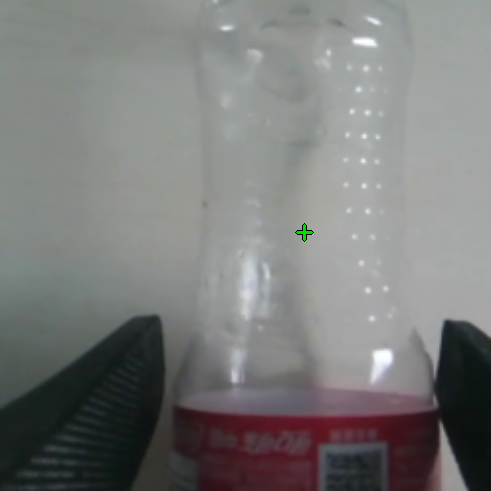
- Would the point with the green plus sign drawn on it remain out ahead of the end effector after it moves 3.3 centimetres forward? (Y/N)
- Y
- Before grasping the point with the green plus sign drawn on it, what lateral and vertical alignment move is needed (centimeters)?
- left by 0.1 centimetres, then up by 0.9 centimetres
